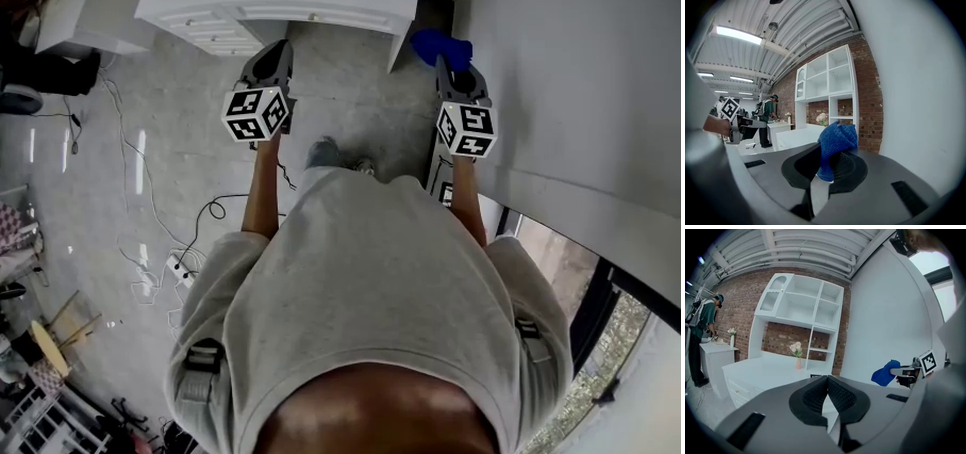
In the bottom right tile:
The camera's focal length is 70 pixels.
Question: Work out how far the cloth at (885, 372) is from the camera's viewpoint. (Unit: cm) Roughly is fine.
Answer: 21 cm, roughly.

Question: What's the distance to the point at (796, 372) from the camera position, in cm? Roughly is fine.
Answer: That's 59 cm.

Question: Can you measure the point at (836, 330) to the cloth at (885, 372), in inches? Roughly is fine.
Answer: Close to 25 in.

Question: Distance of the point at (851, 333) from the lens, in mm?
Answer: The depth is 1063 mm.

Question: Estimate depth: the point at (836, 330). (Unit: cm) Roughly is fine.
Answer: I'd say 76 cm.

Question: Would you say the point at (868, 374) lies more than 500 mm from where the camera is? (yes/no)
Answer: yes

